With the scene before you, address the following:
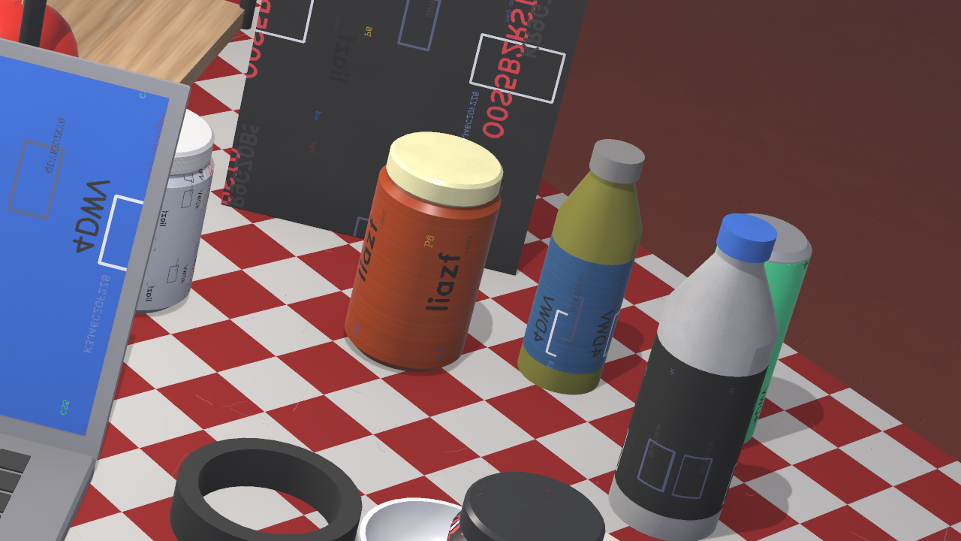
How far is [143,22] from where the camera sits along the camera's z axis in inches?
72.76

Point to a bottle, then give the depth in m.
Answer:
[700, 389], 1.400 m

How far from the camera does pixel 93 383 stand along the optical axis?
1.370 m

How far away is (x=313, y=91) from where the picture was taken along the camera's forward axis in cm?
162.8

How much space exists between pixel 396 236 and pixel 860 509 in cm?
31.2

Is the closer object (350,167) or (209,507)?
(209,507)

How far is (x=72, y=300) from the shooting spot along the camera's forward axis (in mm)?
1369

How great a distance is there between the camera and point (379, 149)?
1.642 meters

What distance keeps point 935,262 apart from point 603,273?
186.9cm

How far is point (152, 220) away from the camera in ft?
4.492

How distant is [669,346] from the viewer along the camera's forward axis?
1.404 meters

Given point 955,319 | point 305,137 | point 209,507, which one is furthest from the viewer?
point 955,319

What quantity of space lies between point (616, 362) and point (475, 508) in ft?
1.331

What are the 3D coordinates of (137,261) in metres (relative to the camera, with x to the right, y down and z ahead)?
(-0.180, -0.005, 1.370)

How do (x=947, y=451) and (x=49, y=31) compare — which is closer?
(x=49, y=31)

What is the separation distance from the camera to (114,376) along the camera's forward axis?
137.1 centimetres

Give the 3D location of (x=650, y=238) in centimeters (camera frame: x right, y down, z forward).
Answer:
(20.8, -3.9, 320.0)

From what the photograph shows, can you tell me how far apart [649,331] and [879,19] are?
2469mm
